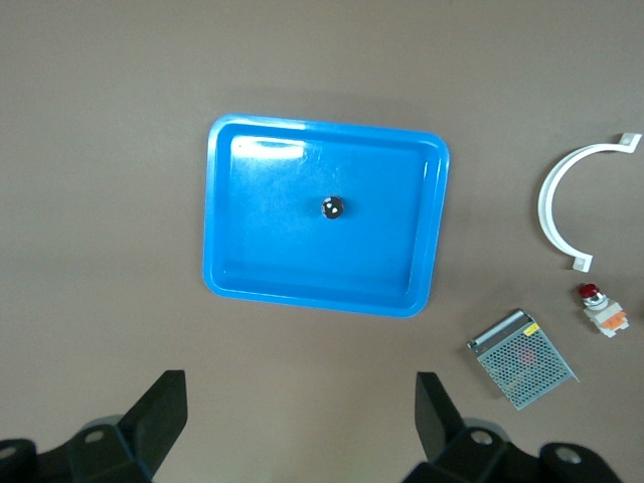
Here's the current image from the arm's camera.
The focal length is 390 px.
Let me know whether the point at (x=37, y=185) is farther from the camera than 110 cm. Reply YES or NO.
NO

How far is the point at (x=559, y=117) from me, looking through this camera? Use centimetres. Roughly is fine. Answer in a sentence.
The picture puts the point at (x=559, y=117) at a depth of 54 cm.

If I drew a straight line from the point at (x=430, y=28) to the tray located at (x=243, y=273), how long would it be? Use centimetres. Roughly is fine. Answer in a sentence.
The real-world distance between the point at (x=430, y=28) and the tray located at (x=243, y=273) is approximately 44 cm.

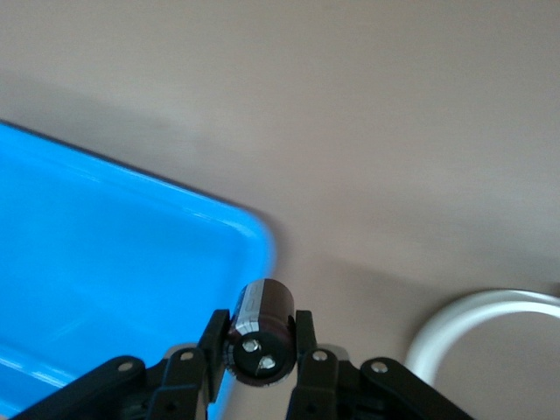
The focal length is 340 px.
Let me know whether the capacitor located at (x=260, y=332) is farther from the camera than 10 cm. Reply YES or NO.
YES

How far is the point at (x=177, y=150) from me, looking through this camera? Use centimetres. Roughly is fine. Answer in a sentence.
The picture puts the point at (x=177, y=150) at a depth of 30 cm.

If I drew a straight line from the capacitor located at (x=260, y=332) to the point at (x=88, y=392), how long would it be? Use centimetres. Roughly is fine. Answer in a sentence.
The real-world distance between the capacitor located at (x=260, y=332) and the point at (x=88, y=392) is approximately 6 cm.

